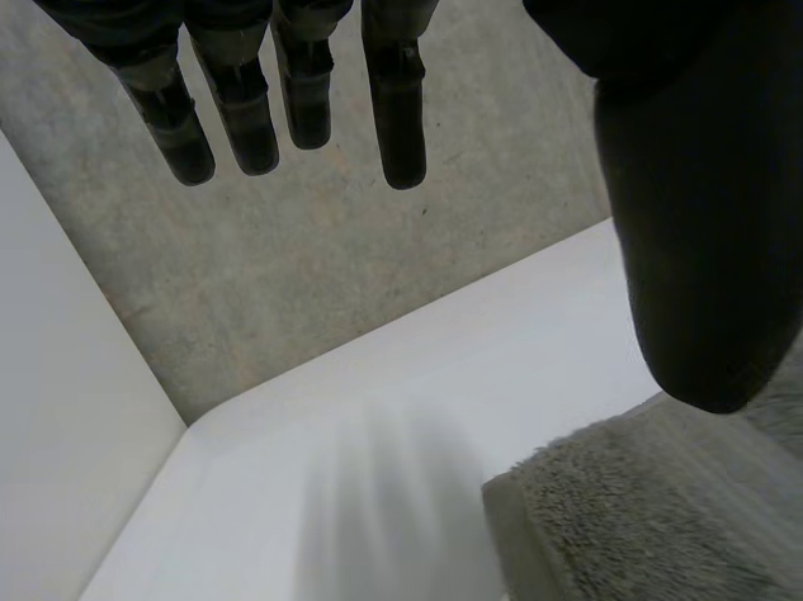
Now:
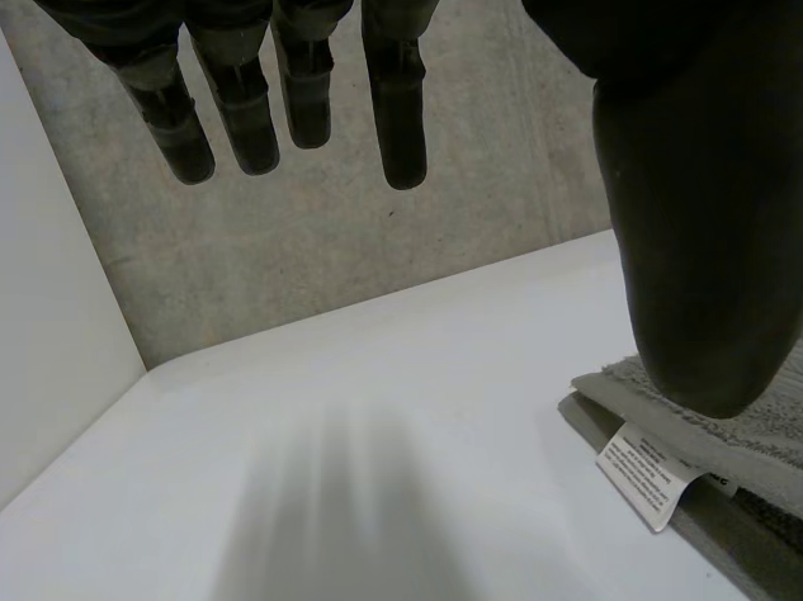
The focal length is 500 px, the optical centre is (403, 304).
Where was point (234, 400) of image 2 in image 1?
[294, 457]
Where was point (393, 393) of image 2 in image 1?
[491, 432]
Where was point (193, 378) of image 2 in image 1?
[240, 431]
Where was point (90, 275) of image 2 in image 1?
[110, 334]
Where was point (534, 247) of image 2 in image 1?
[586, 224]
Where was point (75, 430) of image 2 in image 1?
[121, 515]
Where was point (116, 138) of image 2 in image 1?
[113, 179]
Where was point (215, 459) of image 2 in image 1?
[292, 547]
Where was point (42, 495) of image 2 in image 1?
out of view
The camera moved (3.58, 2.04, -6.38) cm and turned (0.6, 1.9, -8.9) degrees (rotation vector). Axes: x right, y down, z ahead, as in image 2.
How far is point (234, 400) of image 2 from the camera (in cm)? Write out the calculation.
In image 1: (294, 457)
Lens distortion: small
With the camera's turn undone = (294, 457) rotated by (-0.6, -1.9, 8.9) degrees = (253, 444)
Shift in y = 444 - 400 = 44 px
Pixels from centre = 444 - 304 = 140 px
Depth = (focal length * move down - pixels from centre * move ahead) / shift = (500 * 2.04 - 140 * (-6.38)) / 44 = (1020 - (-893.2)) / 44 = 1913.2 / 44 = 43.5 cm
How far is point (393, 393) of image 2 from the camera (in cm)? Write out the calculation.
In image 1: (491, 432)
Lens distortion: small
With the camera's turn undone = (491, 432) rotated by (-0.6, -1.9, 8.9) degrees = (453, 448)
Shift in x = 453 - 393 = 60 px
Pixels from centre = 453 - 403 = 50 px
Depth = (focal length * move right - pixels from centre * move ahead) / shift = (500 * 3.58 - 50 * (-6.38)) / 60 = (1790 - (-319)) / 60 = 2109 / 60 = 35.1 cm
